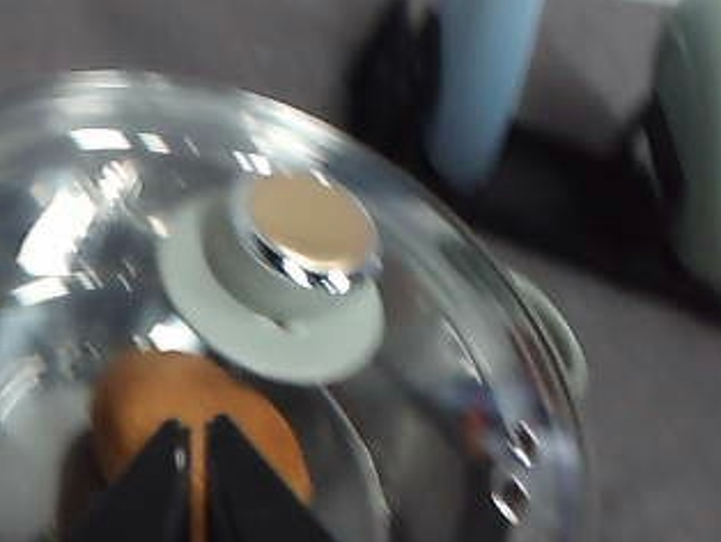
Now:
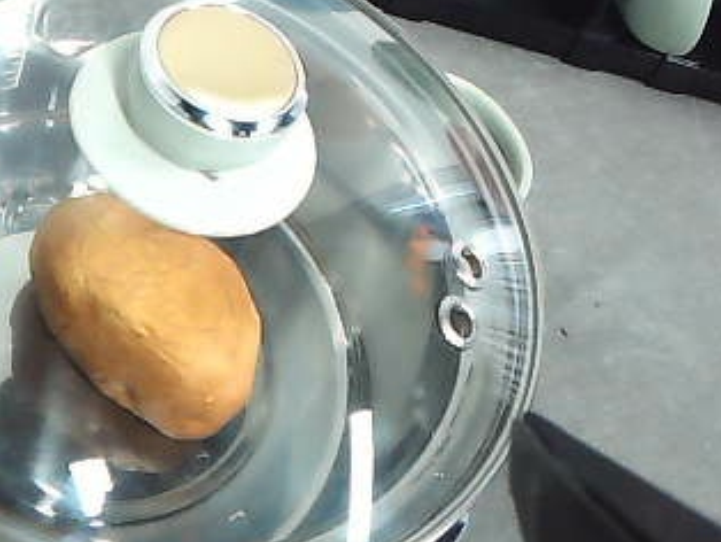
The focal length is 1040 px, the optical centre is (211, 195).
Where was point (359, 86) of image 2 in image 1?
[417, 271]
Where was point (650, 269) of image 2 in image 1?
[700, 502]
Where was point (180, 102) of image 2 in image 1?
[263, 249]
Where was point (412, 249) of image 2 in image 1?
[459, 426]
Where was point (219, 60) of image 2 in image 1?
[299, 216]
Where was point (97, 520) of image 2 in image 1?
out of view
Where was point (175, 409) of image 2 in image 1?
out of view
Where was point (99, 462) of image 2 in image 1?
out of view
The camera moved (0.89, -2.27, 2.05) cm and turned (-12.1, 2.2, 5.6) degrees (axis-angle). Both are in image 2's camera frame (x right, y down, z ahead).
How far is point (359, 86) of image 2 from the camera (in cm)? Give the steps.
Same point in image 1: (417, 271)
Lens distortion: small
Without the rotation = (417, 271) rotated by (12.1, -2.2, -5.6) degrees = (373, 32)
Shift in y = 32 - 86 = -54 px
Pixels from centre = 32 - 195 = -163 px
Depth = (focal length · move down - pixels from centre · move ahead) / shift = (1040 · (-2.27) - (-163) · 2.05) / (-54) = (-2360.8 - (-334.15)) / (-54) = -2026.65 / (-54) = 37.5 cm
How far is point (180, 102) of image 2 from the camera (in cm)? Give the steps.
Same point in image 1: (263, 249)
Lens distortion: small
Without the rotation = (263, 249) rotated by (12.1, -2.2, -5.6) degrees = (218, 25)
Shift in y = 25 - 102 = -77 px
Pixels from centre = 25 - 195 = -170 px
Depth = (focal length · move down - pixels from centre · move ahead) / shift = (1040 · (-2.27) - (-170) · 2.05) / (-77) = (-2360.8 - (-348.5)) / (-77) = -2012.3 / (-77) = 26.1 cm
